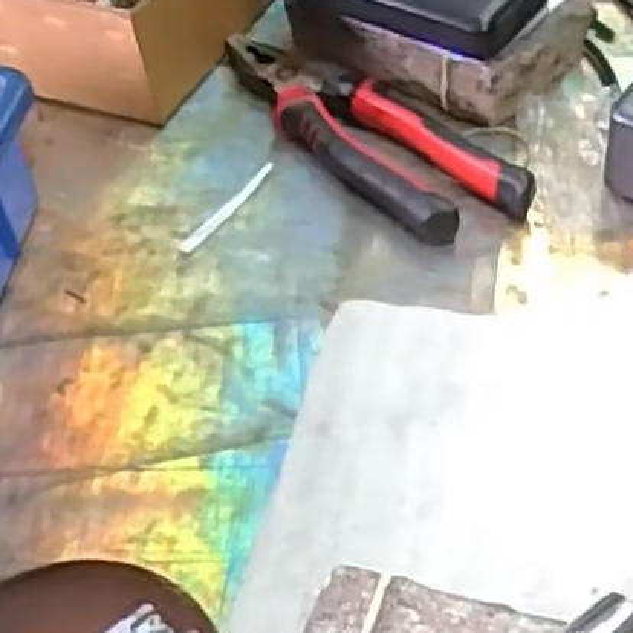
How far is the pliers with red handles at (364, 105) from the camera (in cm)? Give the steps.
Edges: (225, 41), (527, 217)
Real span: about 18.5 cm
Span in pixels = sqrt((527 - 225)^2 + (217 - 41)^2) = 350 px
Focal length: about 1060 px
Distance = focal length * real span / span in pixels = 1060 * 18.5 / 350 = 56.0 cm
